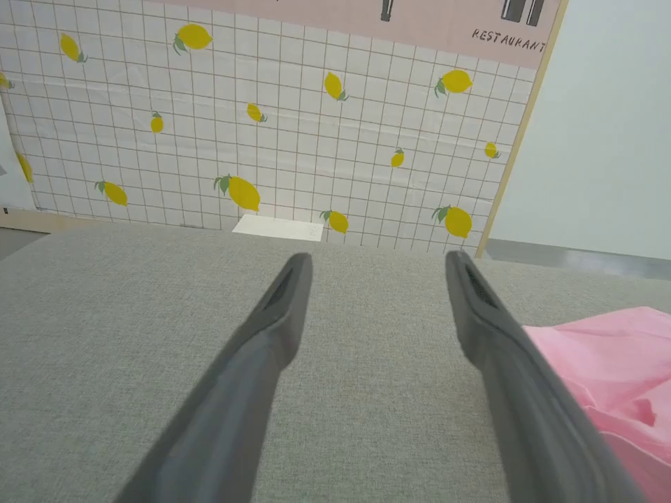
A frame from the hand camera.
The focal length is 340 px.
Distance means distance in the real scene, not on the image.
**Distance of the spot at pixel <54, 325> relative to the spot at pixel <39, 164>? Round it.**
89 centimetres

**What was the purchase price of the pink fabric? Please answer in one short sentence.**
The price of the pink fabric cannot be determined from the photo.

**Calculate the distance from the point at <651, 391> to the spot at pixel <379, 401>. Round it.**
17 centimetres

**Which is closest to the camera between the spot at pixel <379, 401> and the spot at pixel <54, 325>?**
the spot at pixel <379, 401>

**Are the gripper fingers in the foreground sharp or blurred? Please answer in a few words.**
They are blurred.

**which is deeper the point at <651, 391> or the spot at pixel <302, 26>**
the spot at pixel <302, 26>

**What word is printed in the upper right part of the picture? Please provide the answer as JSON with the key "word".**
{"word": "RESTAURANT"}

